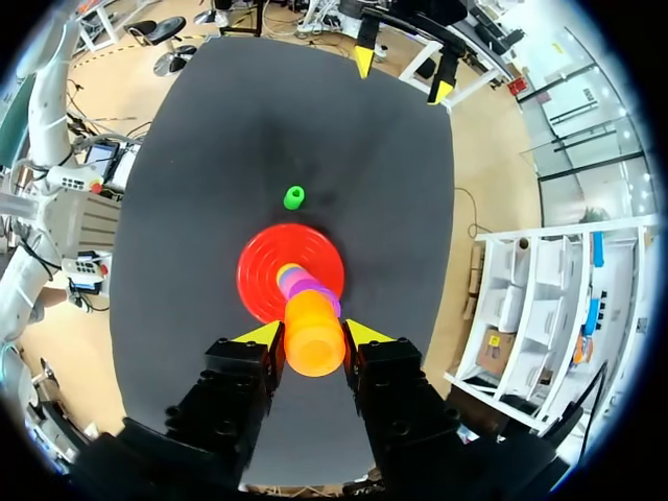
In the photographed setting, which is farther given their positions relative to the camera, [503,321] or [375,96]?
[503,321]

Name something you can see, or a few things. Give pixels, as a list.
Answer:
- small orange plastic cylinder [314,360]

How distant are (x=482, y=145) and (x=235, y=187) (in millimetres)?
2034

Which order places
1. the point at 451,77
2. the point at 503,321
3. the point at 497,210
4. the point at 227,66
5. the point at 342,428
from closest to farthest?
1. the point at 451,77
2. the point at 227,66
3. the point at 342,428
4. the point at 503,321
5. the point at 497,210

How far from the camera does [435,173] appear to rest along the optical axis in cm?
42.9

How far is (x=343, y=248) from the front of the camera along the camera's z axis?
0.377m

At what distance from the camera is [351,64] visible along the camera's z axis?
0.394 meters

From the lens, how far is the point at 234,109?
338 millimetres

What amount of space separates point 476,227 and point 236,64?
1.678 m

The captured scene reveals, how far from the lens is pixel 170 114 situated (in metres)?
0.307

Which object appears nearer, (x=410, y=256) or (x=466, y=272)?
(x=410, y=256)

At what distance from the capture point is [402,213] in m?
0.404

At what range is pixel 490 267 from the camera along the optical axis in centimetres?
118.9

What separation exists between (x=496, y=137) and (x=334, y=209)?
225.8 cm

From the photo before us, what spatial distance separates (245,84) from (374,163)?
0.311 m

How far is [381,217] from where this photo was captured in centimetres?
39.4

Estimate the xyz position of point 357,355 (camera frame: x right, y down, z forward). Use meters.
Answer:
(0.015, 0.046, 0.083)

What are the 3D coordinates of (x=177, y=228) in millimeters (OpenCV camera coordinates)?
(-241, -27, 316)
